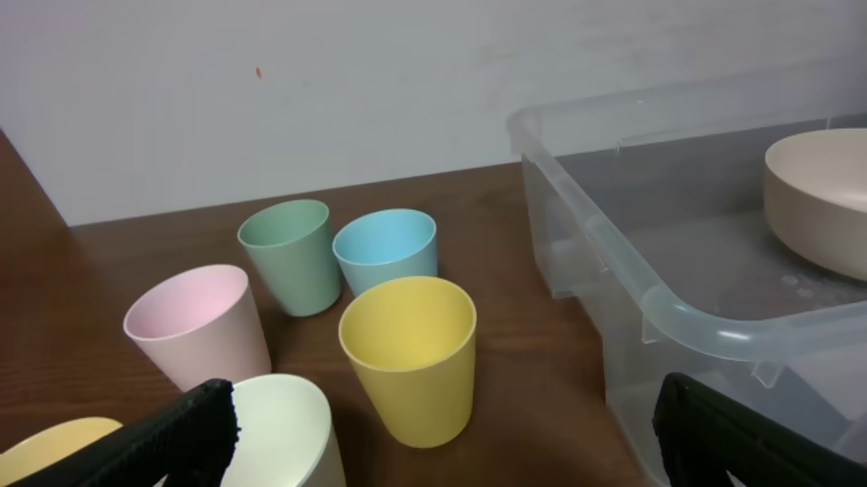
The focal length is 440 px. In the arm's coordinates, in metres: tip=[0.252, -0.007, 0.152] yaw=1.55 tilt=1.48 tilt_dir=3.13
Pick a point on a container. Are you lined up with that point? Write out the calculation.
Container: pixel (705, 318)
Going straight down, the gripper lands: below the image
Error right in the image ~ 0.089 m
Error up in the image ~ 0.052 m
Image right, in the arm's axes = (cos(yaw), sin(yaw)) = (cos(1.55), sin(1.55)) = (0.021, 1.000)
Image up, in the arm's axes = (-sin(yaw), cos(yaw)) = (-1.000, 0.021)
Move = error right * image right + error up * image up = 0.089 * (0.021, 1.000) + 0.052 * (-1.000, 0.021) = (-0.050, 0.090) m
Goal = tip + move = (0.252, -0.007) + (-0.050, 0.090) = (0.202, 0.083) m
Length of the move = sqrt((-0.050)**2 + 0.090**2) = 0.103 m
Lined up (within 0.02 m)? 0.103 >= 0.02, so no
